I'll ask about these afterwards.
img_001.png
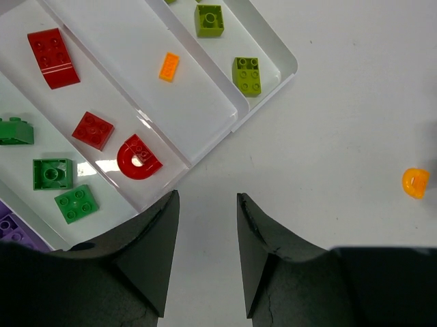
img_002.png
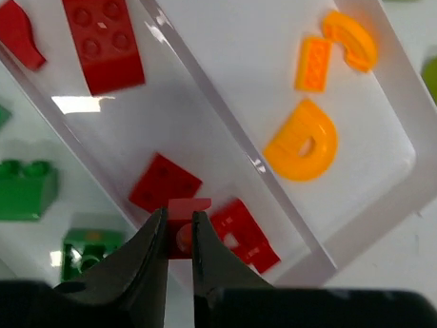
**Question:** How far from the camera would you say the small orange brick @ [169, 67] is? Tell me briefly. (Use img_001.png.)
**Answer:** Approximately 32.9cm.

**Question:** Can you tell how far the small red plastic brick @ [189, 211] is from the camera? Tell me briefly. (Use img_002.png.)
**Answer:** Depth: 13.8cm.

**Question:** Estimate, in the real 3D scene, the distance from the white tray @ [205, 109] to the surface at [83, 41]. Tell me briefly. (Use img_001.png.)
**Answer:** Just about 16.4cm.

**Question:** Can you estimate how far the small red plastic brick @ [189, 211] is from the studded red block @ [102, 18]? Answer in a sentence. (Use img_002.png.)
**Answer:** They're about 11.9cm apart.

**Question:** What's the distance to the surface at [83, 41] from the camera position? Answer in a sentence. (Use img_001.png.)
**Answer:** That's 31.1cm.

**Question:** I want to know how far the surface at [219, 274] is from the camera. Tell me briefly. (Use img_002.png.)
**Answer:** 8.3cm from the camera.

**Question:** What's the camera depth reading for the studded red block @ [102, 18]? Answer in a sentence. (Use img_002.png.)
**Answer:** It's about 19.2cm away.

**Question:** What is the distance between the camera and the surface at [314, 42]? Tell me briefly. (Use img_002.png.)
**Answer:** Estimated at 23.4cm.

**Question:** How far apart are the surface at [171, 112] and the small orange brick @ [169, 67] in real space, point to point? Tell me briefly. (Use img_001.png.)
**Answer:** Roughly 5.5cm in a straight line.

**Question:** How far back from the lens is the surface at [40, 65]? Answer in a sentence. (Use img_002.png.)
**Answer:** I'd estimate 20.0cm.

